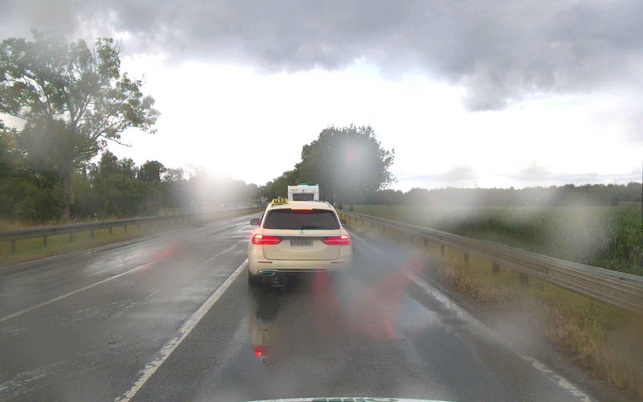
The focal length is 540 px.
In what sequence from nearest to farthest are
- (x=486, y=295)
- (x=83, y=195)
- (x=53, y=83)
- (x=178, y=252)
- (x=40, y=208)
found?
(x=486, y=295)
(x=178, y=252)
(x=53, y=83)
(x=40, y=208)
(x=83, y=195)

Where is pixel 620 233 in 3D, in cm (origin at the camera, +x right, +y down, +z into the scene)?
(972, 112, 1788)

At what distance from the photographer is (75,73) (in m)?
34.0

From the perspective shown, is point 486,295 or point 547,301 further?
point 486,295

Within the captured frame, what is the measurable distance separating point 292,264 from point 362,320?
6.31 feet

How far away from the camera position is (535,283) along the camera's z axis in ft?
29.4

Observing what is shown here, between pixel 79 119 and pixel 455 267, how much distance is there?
26.8 m

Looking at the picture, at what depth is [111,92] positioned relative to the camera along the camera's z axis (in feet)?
93.5

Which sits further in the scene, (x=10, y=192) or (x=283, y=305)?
(x=10, y=192)

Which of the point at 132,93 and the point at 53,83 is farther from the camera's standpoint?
the point at 132,93

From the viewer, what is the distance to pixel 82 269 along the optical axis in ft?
40.7

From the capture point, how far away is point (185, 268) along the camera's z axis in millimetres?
12162

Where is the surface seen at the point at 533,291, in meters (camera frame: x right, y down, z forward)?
(3.09, 1.33, 8.05)

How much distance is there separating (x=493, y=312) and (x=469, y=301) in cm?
91

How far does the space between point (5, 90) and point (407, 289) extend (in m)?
26.9

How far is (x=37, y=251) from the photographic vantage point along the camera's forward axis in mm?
17287

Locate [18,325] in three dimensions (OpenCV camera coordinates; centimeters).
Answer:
(-379, 150, 666)

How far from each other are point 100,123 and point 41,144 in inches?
837

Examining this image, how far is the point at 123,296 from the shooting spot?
340 inches

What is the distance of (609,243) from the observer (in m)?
19.3

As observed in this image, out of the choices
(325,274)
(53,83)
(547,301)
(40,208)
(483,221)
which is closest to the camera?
(547,301)

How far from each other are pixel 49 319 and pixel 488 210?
30.2 m

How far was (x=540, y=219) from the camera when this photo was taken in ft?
82.9
